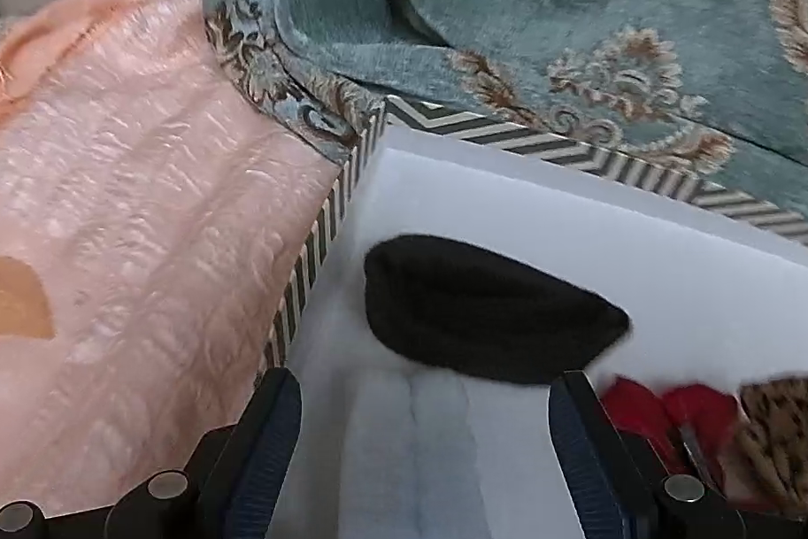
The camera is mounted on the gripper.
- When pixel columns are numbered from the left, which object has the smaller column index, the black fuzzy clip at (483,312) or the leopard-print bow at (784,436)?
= the black fuzzy clip
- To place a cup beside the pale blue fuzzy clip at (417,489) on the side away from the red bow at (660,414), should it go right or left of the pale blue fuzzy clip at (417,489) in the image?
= left
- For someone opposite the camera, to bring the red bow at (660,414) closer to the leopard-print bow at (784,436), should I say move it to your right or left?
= left
